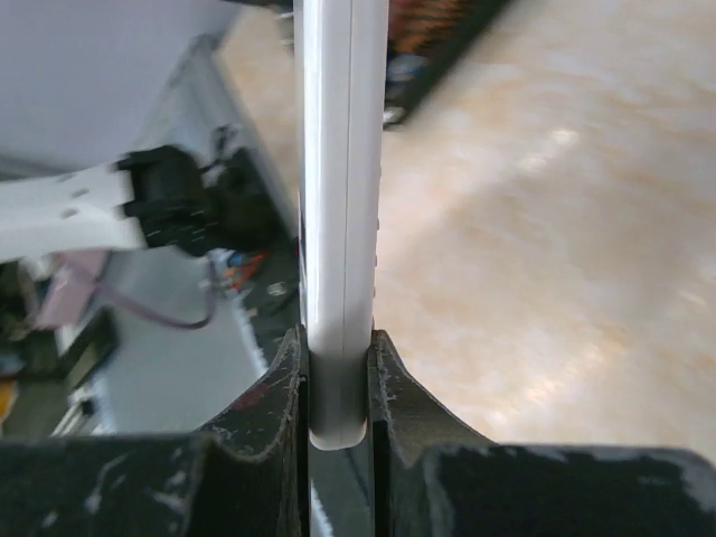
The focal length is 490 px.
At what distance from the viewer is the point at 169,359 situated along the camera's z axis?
637 mm

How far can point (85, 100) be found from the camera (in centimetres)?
65.7

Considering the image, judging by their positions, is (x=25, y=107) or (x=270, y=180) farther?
(x=25, y=107)

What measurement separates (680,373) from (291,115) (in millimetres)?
424

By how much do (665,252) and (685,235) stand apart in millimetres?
14

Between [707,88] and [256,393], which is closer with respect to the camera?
[256,393]

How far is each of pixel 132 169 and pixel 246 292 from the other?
0.176 metres

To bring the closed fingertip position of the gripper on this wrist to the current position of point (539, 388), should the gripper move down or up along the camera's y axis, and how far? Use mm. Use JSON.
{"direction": "down", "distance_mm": 61}

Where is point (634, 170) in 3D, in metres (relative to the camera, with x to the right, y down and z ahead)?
(0.175, -0.062, 0.304)

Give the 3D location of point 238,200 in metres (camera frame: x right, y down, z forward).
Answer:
(-0.122, -0.069, 0.497)

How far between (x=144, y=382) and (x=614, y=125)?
0.642 meters

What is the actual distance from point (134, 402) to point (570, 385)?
60.2cm

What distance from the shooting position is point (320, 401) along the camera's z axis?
9.0 cm

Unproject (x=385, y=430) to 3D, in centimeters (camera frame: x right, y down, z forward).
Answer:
(0.4, 2.5, 7.6)

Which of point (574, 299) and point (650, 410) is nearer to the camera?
point (650, 410)

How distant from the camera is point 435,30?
367mm

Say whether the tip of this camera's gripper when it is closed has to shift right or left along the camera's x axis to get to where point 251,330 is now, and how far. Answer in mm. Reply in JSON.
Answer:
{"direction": "left", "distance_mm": 113}

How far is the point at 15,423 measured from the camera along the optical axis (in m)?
3.306

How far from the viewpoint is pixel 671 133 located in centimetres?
29.2

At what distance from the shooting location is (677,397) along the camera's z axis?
0.279 meters

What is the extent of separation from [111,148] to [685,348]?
30.09 inches

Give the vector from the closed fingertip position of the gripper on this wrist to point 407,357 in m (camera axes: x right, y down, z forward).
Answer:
(0.045, 0.053, 0.254)

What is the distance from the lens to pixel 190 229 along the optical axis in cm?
43.3

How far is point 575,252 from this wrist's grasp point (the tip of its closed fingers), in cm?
23.2

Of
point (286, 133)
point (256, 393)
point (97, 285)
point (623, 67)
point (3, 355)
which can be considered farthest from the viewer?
point (3, 355)

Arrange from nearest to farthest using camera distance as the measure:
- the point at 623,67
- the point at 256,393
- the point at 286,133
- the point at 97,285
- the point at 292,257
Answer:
the point at 256,393, the point at 623,67, the point at 292,257, the point at 286,133, the point at 97,285

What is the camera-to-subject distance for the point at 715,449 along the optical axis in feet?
0.873
